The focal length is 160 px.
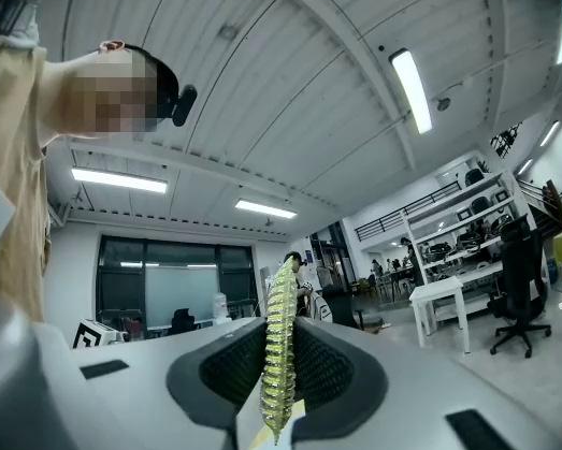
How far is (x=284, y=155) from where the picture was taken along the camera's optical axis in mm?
2245

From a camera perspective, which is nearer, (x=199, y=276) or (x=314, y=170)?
(x=314, y=170)

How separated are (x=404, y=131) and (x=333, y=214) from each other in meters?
2.523

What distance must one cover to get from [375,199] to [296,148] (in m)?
2.360

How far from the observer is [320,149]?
2.253 m

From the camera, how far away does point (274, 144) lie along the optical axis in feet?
6.729

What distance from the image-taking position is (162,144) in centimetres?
163.9

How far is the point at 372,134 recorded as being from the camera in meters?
2.054

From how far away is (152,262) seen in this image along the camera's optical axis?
9.851 feet

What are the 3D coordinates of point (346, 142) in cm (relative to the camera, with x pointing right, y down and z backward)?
(93.8, -121.1, -216.0)

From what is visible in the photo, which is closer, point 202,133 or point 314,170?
point 202,133

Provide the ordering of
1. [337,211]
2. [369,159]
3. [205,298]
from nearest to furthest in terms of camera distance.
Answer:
[369,159] < [205,298] < [337,211]

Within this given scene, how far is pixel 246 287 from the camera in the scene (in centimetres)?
420.8

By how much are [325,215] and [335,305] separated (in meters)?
2.481

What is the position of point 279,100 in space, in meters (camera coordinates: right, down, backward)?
(-0.014, -1.319, -1.519)

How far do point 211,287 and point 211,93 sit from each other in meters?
3.776

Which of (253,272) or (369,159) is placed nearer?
(369,159)

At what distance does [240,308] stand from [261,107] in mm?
4226

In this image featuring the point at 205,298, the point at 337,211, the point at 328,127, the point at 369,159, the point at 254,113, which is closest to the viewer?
the point at 254,113

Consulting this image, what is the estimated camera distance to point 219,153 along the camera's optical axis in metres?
1.999

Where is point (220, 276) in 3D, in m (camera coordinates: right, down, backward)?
(-1.542, 1.300, -3.891)

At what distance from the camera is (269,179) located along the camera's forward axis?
2.677 m

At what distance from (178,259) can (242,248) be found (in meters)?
1.766
